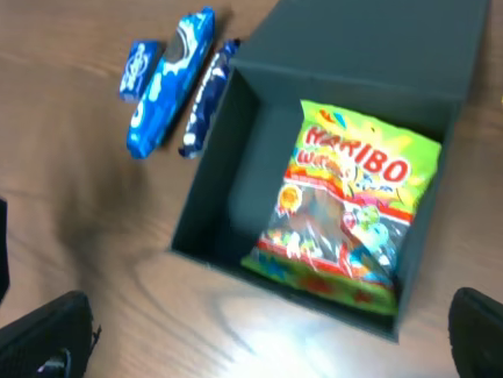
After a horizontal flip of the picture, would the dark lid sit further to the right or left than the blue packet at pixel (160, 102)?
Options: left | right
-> left
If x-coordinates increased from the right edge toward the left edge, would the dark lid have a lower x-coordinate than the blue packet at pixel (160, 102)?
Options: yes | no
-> yes
